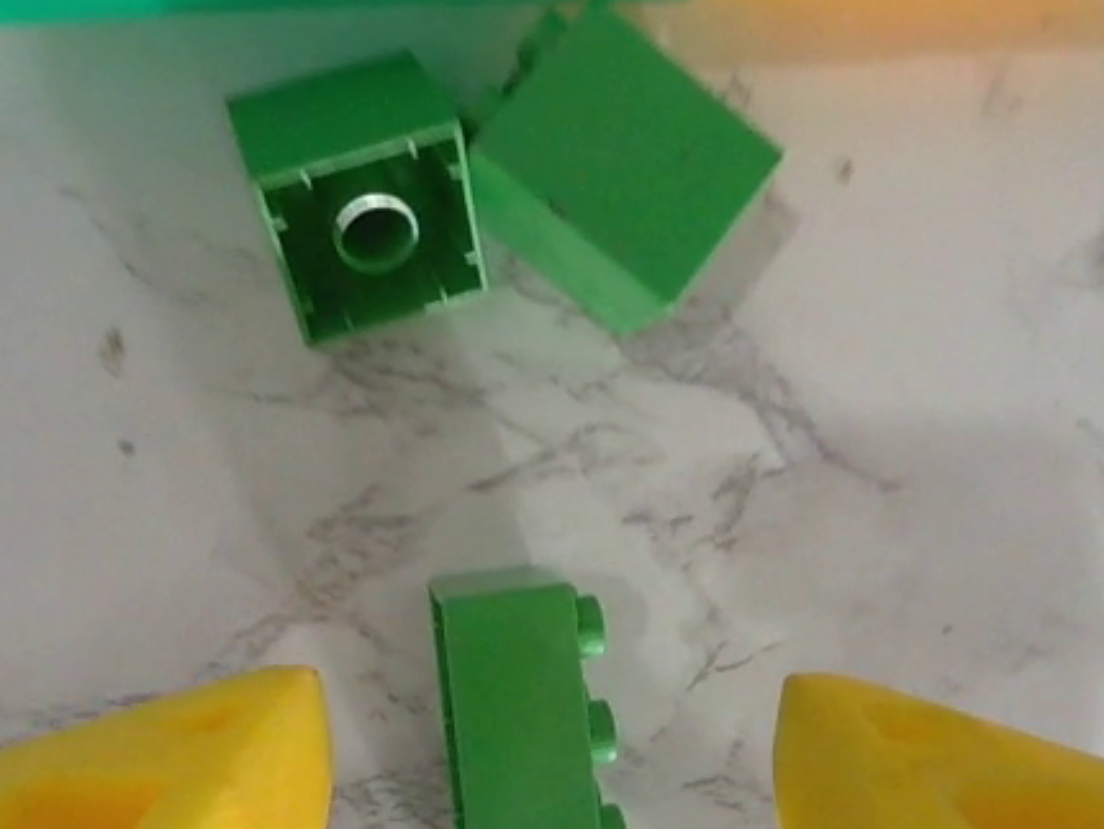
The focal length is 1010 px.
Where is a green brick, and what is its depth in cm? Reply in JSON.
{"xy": [355, 150], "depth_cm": 14.3}
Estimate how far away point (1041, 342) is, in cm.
19.6
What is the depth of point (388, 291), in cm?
16.2
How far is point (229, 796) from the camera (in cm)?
7.0
